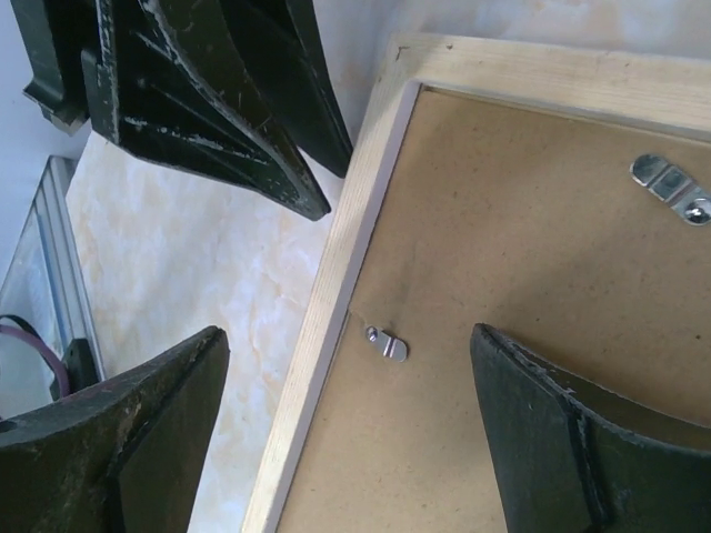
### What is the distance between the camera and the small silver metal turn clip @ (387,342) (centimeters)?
About 17.7 centimeters.

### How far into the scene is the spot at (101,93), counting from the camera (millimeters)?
About 144 millimeters.

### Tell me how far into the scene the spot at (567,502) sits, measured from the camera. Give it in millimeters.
About 83 millimeters.

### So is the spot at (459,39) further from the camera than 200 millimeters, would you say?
No.

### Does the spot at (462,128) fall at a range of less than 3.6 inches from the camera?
No.

